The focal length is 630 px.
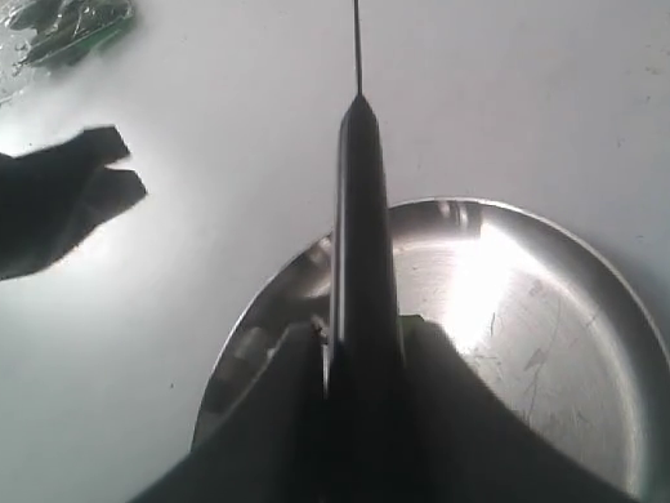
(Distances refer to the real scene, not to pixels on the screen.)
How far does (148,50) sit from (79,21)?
0.138 meters

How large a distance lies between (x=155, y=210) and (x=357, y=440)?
48.5 cm

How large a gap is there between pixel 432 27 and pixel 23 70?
0.545 m

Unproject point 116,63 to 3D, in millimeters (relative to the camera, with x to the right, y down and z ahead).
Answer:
(-251, -216, 727)

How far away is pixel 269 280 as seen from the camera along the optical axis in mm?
431

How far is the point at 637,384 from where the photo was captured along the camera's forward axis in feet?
0.987

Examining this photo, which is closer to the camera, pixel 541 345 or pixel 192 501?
pixel 192 501

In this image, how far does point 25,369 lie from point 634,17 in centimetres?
52.1

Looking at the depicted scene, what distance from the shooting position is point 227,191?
20.42 inches

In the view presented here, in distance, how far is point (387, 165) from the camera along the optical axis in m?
0.448

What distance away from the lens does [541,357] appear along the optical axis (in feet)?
1.082

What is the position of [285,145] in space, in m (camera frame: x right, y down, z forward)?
(-0.040, -0.087, 0.514)

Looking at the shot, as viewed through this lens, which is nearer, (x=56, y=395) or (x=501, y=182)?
(x=501, y=182)

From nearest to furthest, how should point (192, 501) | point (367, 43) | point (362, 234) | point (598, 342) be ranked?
point (192, 501), point (362, 234), point (598, 342), point (367, 43)

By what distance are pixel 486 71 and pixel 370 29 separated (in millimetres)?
134

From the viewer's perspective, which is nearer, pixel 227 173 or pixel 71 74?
pixel 227 173

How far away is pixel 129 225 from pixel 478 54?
1.065ft

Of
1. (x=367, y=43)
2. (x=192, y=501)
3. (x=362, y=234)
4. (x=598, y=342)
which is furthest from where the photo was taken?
(x=367, y=43)

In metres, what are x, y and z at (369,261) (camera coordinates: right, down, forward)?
(0.006, 0.002, 0.119)

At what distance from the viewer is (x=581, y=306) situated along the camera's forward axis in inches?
12.99

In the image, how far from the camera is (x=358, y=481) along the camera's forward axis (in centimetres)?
9.2

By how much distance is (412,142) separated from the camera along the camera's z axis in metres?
0.447

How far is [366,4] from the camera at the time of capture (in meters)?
0.556
